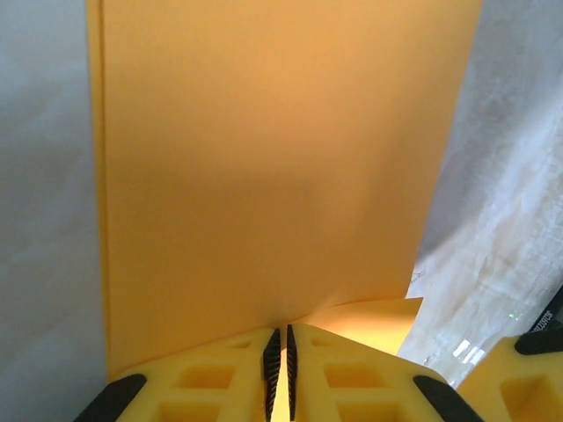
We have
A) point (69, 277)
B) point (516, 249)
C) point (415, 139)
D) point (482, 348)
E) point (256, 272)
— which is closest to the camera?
point (69, 277)

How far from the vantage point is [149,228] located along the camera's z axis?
0.061 metres

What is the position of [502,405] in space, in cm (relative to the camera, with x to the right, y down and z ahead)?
(4.9, 4.1, 7.4)

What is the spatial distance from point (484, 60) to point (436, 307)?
0.346 ft

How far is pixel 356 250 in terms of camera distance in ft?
0.335

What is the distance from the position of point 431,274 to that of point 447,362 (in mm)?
91

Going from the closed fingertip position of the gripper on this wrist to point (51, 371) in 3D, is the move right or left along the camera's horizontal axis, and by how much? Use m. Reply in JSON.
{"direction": "left", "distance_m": 0.039}

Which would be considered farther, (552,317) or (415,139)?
(552,317)

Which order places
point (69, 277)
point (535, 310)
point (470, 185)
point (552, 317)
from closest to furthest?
point (69, 277), point (470, 185), point (535, 310), point (552, 317)

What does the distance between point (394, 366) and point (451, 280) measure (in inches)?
4.33

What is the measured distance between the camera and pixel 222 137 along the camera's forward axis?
6.4 centimetres

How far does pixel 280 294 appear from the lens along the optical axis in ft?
0.287

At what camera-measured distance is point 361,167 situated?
0.300ft

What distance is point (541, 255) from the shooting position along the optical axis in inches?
10.17

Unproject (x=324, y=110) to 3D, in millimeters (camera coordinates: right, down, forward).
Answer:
(11, -23, 77)

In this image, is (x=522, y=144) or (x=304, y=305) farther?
(x=522, y=144)

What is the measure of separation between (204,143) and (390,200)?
0.064 meters

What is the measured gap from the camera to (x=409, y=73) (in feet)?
0.299

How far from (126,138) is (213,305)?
3.9 cm

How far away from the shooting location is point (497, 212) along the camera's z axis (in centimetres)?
16.8

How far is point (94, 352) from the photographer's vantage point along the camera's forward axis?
62mm

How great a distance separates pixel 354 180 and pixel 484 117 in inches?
2.81

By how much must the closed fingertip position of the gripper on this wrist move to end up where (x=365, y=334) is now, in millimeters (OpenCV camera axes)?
(30, 7, 25)

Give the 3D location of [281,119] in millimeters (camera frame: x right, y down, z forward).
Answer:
(1, -19, 71)

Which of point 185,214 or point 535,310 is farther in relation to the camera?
point 535,310

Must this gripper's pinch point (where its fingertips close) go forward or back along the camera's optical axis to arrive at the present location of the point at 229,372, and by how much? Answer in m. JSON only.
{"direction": "back", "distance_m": 0.026}

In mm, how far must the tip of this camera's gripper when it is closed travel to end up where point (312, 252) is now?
26
